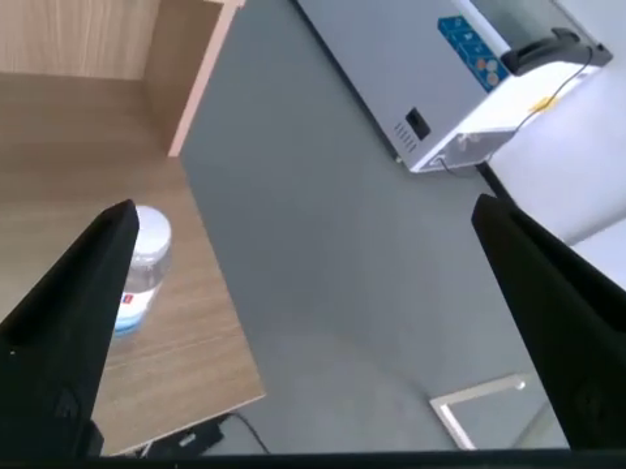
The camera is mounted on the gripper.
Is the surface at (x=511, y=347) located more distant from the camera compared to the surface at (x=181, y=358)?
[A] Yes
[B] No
[A]
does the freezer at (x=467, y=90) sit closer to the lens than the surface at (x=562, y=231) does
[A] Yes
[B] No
[A]
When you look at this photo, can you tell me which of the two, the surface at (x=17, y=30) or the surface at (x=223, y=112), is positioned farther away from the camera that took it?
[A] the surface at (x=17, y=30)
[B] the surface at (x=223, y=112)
[B]
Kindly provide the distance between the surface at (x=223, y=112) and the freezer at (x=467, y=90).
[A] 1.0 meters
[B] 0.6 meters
[A]
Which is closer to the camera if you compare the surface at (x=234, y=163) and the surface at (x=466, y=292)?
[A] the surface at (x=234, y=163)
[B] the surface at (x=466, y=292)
[A]
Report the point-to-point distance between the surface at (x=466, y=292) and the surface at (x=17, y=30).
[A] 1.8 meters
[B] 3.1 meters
[A]
